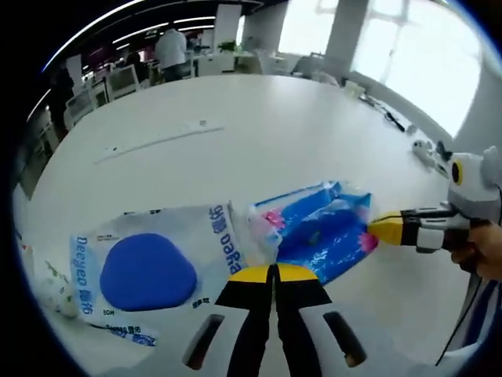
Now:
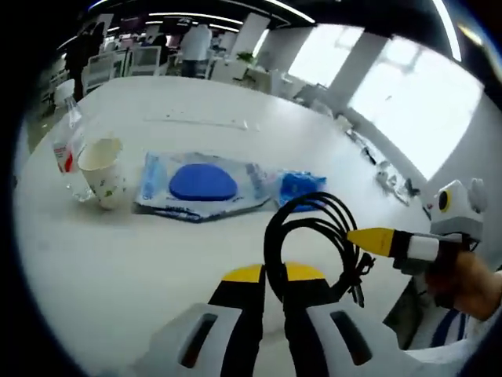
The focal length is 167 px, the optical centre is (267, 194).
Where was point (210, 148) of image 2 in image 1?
[158, 188]
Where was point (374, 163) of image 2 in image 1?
[403, 130]
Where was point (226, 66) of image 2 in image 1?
[210, 61]
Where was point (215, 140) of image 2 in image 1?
[168, 169]
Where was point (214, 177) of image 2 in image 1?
[154, 261]
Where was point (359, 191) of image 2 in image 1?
[406, 182]
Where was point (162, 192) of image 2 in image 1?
[100, 301]
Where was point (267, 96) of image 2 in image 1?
[257, 76]
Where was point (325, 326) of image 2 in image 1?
on the gripper
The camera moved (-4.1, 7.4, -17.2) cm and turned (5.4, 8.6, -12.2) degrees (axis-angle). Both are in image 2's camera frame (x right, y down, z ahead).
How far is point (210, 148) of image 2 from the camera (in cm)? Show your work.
Match in image 1: (158, 188)
Lens distortion: too large to triangulate
Depth by eye ≈ 33.2 cm
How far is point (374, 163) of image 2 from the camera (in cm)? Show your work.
Match in image 1: (403, 130)
Lens distortion: too large to triangulate
Depth by eye ≈ 86.5 cm
